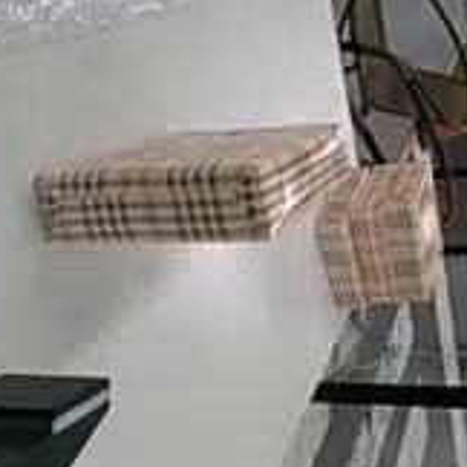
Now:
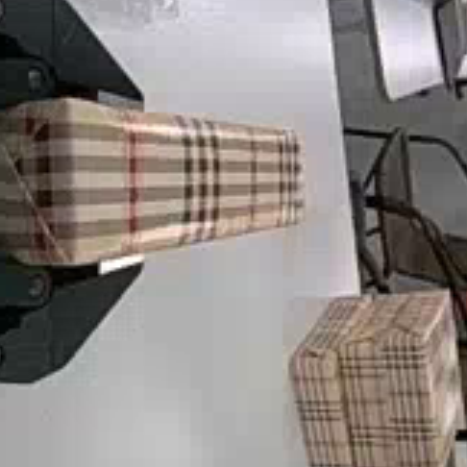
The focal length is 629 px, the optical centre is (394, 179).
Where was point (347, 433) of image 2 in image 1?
[359, 272]
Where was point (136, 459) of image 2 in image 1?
[233, 306]
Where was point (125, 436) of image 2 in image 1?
[225, 293]
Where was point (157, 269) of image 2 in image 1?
hidden
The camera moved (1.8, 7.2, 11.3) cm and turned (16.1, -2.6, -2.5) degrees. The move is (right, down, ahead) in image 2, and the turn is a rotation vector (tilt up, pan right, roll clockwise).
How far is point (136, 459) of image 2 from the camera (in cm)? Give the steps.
Match in image 1: (233, 306)
Lens distortion: small
Corrected for the turn = (233, 306) rotated by (-16.1, 2.6, 2.5) degrees = (238, 496)
Shift in x = 238 - 136 = 102 px
Pixels from centre = 238 - 394 = -156 px
Depth = (focal length · move right - pixels from centre · move ahead) / shift = (629 · 1.8 - (-156) · 11.3) / 102 = (1132.2 - (-1762.8)) / 102 = 2895 / 102 = 28.4 cm
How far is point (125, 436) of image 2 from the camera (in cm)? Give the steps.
Match in image 1: (225, 293)
Lens distortion: small
Corrected for the turn = (225, 293) rotated by (-16.1, 2.6, 2.5) degrees = (232, 480)
Shift in x = 232 - 125 = 107 px
Pixels from centre = 232 - 394 = -162 px
Depth = (focal length · move right - pixels from centre · move ahead) / shift = (629 · 1.8 - (-162) · 11.3) / 107 = (1132.2 - (-1830.6)) / 107 = 2962.8 / 107 = 27.7 cm
